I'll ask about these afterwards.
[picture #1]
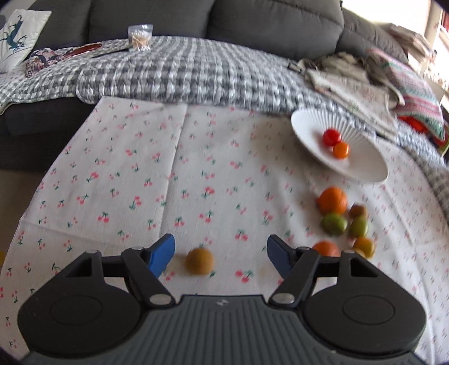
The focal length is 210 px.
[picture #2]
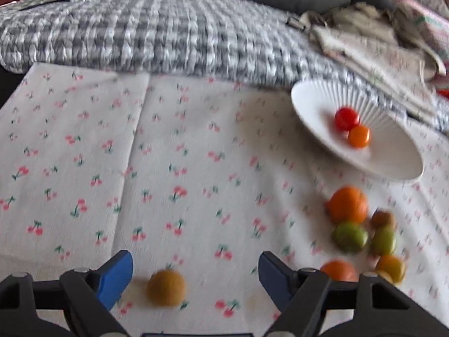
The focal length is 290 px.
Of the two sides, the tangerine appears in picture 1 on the right.
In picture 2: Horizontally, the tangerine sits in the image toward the right.
